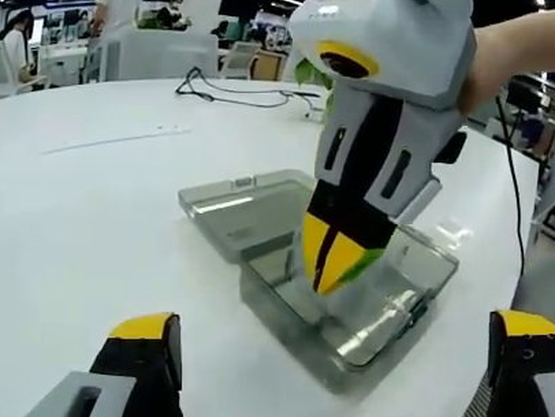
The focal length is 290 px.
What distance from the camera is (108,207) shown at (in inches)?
11.31

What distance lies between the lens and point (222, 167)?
41.5cm

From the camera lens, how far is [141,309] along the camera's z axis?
19.3 centimetres

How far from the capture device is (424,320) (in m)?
0.218

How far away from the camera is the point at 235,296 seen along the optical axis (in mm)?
224

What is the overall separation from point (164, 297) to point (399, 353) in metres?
0.186

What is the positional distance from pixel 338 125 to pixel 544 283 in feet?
1.038

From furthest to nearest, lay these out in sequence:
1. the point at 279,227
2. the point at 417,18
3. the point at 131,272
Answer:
the point at 279,227 → the point at 131,272 → the point at 417,18

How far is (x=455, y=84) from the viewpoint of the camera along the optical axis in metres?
0.098

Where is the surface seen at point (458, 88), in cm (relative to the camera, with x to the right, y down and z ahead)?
(8.0, -5.5, 10.3)

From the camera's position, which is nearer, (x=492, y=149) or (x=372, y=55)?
(x=372, y=55)

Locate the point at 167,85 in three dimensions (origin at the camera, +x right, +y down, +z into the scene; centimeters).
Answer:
(-38.8, -39.9, 86.3)

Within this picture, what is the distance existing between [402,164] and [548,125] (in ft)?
16.982

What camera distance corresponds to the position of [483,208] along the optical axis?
0.447 meters

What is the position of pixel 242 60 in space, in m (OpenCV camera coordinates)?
(-0.423, -1.536, 2.758)

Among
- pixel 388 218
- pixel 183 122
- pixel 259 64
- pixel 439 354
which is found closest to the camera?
pixel 388 218

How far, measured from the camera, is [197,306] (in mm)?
207

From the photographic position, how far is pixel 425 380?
165 mm

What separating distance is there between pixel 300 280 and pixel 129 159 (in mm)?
310

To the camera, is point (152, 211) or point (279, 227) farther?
point (152, 211)

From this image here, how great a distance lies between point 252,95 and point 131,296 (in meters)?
0.831

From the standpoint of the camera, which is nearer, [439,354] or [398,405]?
[398,405]

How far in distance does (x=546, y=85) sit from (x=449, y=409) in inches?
237.75
